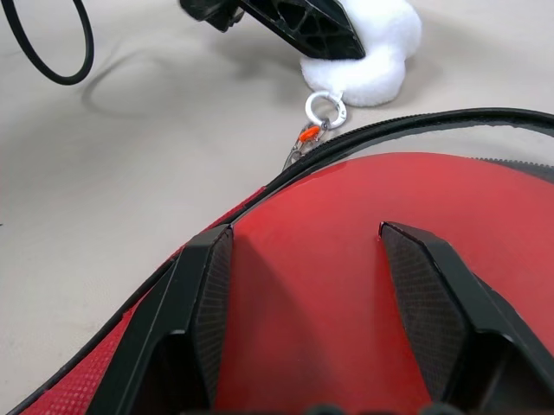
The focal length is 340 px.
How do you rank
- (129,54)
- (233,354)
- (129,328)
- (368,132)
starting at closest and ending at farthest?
1. (129,328)
2. (233,354)
3. (368,132)
4. (129,54)

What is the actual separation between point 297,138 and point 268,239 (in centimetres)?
7.8

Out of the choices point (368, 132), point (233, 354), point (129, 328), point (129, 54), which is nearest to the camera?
point (129, 328)

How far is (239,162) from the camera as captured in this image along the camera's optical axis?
0.162 meters

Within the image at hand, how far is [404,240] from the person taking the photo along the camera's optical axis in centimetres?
8.3

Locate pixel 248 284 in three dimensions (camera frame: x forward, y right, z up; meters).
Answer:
(0.098, -0.007, -0.022)

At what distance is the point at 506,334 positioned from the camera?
58mm

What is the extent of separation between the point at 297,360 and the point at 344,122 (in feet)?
0.395

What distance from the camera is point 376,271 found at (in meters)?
0.097

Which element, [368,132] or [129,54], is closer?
[368,132]

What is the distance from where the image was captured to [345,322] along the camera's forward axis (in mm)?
90

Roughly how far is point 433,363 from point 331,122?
126 mm

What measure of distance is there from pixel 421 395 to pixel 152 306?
0.062 metres

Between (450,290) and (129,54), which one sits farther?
(129,54)

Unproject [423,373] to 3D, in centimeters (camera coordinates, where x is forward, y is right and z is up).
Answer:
(7.2, 3.2, -3.5)

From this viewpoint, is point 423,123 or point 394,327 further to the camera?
point 423,123

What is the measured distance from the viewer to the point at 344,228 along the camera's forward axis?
0.106 m

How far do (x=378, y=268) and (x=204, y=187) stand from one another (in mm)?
87

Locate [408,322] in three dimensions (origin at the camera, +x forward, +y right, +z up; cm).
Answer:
(8.1, 3.2, -2.8)

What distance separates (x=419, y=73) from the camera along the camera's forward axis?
18.7 cm

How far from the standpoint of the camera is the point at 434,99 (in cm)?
17.4

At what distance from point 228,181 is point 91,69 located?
0.142 m

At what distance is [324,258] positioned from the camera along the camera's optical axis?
10.1cm
